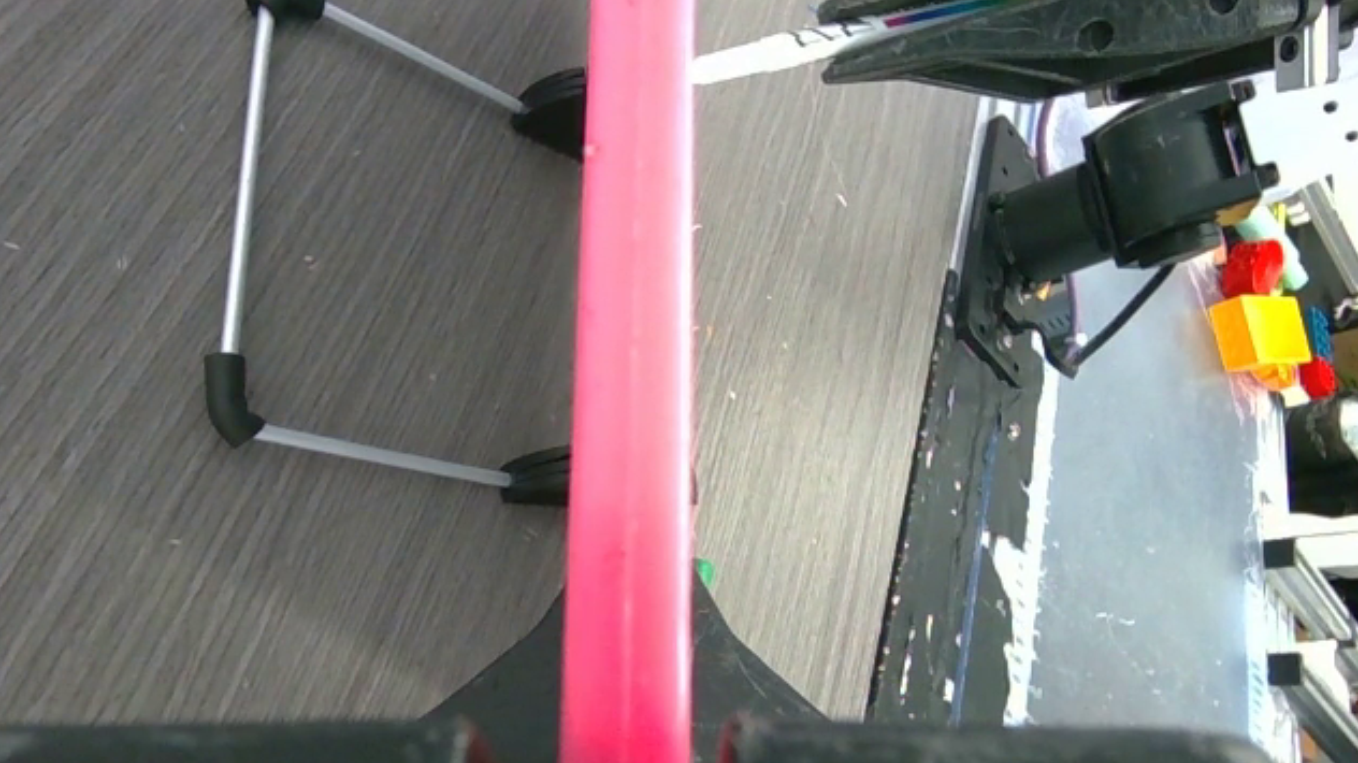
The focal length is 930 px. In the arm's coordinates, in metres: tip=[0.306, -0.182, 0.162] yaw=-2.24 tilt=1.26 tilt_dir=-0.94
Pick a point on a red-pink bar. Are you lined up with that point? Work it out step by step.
Red-pink bar: pixel (624, 733)
Going straight down, the gripper lands at: (293, 649)
Gap right in the picture ≈ -0.056 m (measured in the arm's xy plane; from this camera angle, the point appears right of the landing spot)
Gap up in the picture ≈ -0.025 m
Picture right, in the arm's axes = (cos(yaw), sin(yaw)) = (cos(-2.24), sin(-2.24)) = (-0.620, -0.784)
Picture up, in the arm's axes = (-sin(yaw), cos(yaw)) = (0.784, -0.620)
Move = gap right × picture right + gap up × picture up = -0.056 × (-0.620, -0.784) + (-0.025) × (0.784, -0.620) = (0.015, 0.059) m
Target = tip + move = (0.306, -0.182) + (0.015, 0.059) = (0.321, -0.123) m
Length of the move = √(0.015² + 0.059²) = 0.061 m
Lined up (within 0.02 m)? 0.061 ≥ 0.02, so no
